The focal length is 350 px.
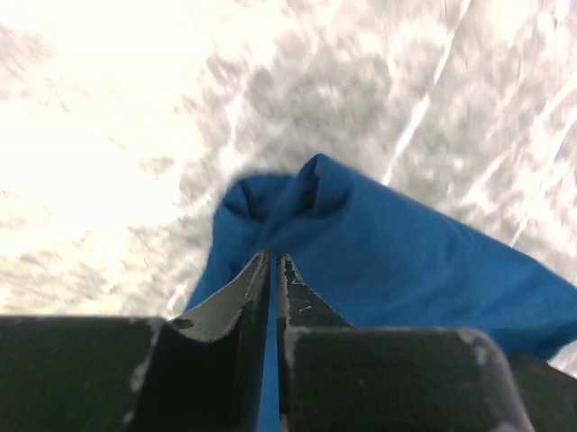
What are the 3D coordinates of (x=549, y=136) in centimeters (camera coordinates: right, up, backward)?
(15.8, 4.9, -21.0)

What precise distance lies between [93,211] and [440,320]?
0.218 m

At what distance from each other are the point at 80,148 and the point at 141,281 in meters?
0.075

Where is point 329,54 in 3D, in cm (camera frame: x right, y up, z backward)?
(2.0, 7.9, -16.9)

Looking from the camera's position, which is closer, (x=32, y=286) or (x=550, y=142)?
(x=32, y=286)

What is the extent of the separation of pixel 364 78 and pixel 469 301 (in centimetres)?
15.7

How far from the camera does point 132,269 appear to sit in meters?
0.188

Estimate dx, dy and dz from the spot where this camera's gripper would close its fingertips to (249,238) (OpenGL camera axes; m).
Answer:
(-0.014, 0.007, -0.034)

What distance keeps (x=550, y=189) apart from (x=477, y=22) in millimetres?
118

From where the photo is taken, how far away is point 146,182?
17.4 cm

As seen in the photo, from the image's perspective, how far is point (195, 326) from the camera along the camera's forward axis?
0.073m

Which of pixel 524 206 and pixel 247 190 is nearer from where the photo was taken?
pixel 247 190

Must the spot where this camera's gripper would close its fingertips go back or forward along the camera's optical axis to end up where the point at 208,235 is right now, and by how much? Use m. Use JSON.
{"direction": "forward", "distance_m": 0.041}

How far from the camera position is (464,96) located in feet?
0.624

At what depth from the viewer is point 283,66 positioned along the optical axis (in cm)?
16.7

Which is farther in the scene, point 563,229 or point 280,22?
point 563,229

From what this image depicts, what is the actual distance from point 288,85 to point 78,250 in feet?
0.441

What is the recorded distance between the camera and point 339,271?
7.78 inches

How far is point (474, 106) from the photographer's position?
0.193 metres

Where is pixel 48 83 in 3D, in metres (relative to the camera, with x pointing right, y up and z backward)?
(-0.103, 0.059, -0.151)

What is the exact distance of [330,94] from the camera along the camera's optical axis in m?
0.176

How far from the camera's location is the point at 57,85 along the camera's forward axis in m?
0.152

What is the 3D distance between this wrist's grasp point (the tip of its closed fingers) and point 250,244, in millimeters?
38

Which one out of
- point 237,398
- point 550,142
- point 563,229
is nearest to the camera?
point 237,398

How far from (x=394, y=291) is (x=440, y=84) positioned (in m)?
0.119

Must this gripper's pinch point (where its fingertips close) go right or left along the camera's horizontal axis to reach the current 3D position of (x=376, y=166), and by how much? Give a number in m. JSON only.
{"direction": "right", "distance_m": 0.055}

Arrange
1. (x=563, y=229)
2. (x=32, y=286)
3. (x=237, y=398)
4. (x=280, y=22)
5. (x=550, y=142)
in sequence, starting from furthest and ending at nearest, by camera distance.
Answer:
(x=563, y=229) → (x=550, y=142) → (x=32, y=286) → (x=280, y=22) → (x=237, y=398)
